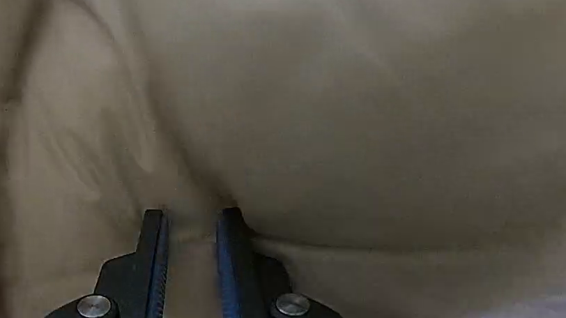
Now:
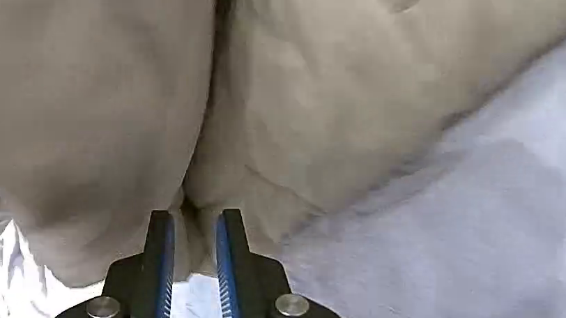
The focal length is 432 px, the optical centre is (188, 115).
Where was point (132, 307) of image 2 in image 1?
on the gripper
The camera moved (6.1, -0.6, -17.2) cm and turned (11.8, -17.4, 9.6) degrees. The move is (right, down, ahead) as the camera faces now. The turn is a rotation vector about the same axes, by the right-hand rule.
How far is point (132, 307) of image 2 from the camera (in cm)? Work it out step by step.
Same point in image 1: it moves with the camera, so can't triangulate
Depth by eye ~ 7.6 cm
